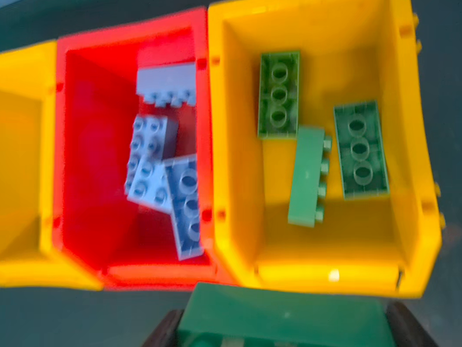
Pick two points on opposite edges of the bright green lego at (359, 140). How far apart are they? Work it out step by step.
Real size ~ 6.5 cm
Opposite edges: (354, 103), (367, 196)
Size in pixels = sqrt((367 - 354)**2 + (196 - 103)**2) = 94 px
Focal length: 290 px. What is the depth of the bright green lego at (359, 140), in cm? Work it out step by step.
Depth = focal length * real size / size in pixels = 290 * 6.5 / 94 = 20.1 cm
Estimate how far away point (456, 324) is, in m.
0.211
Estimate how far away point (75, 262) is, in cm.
20.6
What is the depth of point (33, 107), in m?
0.299
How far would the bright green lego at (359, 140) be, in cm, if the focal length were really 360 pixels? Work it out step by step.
Depth = focal length * real size / size in pixels = 360 * 6.5 / 94 = 24.9 cm
